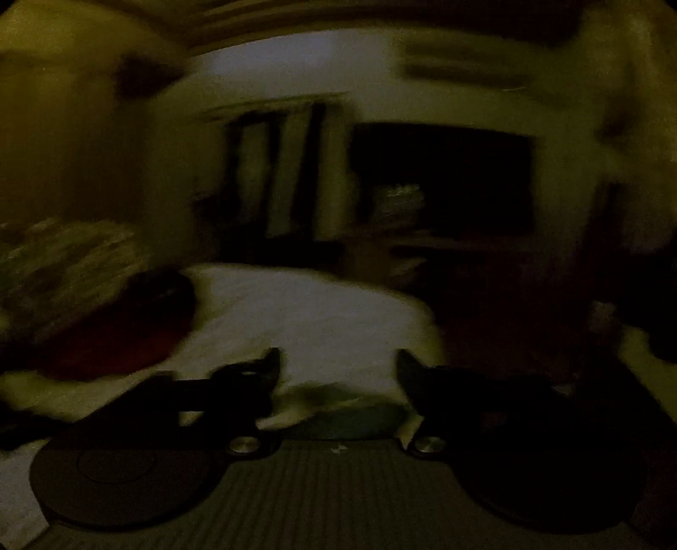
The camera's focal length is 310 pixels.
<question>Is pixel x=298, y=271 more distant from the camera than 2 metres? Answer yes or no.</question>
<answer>No</answer>
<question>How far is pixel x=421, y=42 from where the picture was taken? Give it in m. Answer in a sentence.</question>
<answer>The depth is 1.76 metres.</answer>
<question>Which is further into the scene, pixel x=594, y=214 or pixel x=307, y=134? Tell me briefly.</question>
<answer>Looks like pixel x=307, y=134.</answer>
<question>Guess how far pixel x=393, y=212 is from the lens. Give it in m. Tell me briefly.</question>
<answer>About 1.94 metres from the camera.</answer>
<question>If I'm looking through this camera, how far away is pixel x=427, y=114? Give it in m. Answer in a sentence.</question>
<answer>I'd say 1.87 metres.</answer>
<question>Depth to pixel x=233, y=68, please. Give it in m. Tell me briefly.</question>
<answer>Close to 2.10 metres.</answer>
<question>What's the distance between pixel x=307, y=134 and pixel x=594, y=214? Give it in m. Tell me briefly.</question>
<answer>About 2.03 metres apart.</answer>
